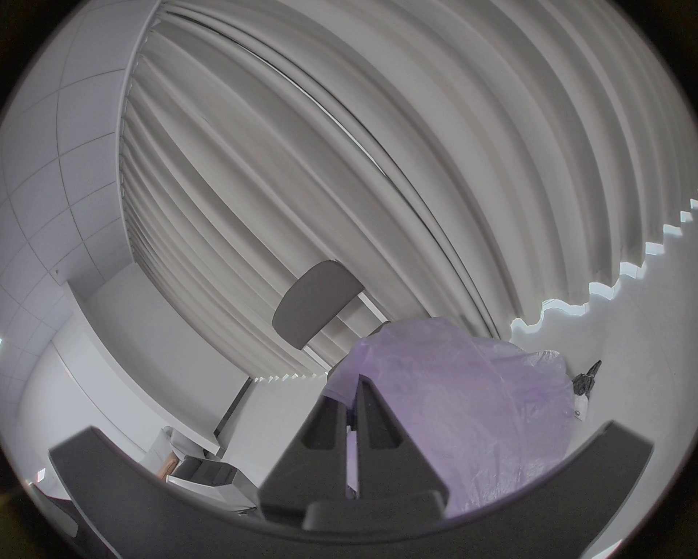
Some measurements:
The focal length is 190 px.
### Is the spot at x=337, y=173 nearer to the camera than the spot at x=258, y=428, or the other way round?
the spot at x=337, y=173

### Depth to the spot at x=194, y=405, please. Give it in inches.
76in

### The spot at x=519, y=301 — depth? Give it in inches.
24in

